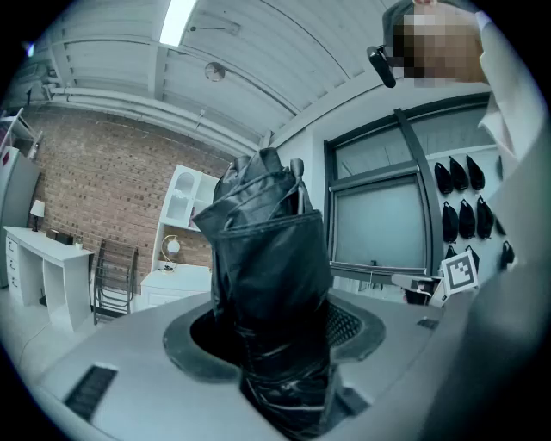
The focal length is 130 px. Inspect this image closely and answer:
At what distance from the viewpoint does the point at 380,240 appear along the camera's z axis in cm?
91.0

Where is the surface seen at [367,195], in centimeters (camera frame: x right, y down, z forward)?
(86.6, -24.9, 106.9)

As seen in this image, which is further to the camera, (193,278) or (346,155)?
(346,155)

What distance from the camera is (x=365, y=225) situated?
1.042 m

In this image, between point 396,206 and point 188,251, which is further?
point 188,251

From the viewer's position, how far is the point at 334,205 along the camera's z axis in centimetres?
129.1

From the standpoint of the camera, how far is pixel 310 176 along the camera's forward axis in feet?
4.031

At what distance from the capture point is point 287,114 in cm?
152.6

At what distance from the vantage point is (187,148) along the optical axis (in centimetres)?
154.1

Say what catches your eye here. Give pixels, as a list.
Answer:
- red brick wall [95,190]
- folded black fabric umbrella [267,251]

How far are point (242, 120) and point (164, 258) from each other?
2243 mm

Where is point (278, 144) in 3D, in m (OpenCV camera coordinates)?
(0.048, -1.210, 1.864)

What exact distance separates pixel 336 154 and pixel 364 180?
73.2cm

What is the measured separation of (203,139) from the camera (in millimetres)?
1640

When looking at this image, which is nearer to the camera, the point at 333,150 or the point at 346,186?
the point at 346,186

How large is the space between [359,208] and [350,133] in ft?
3.141

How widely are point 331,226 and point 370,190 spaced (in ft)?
1.684

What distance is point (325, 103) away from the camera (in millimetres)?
1128
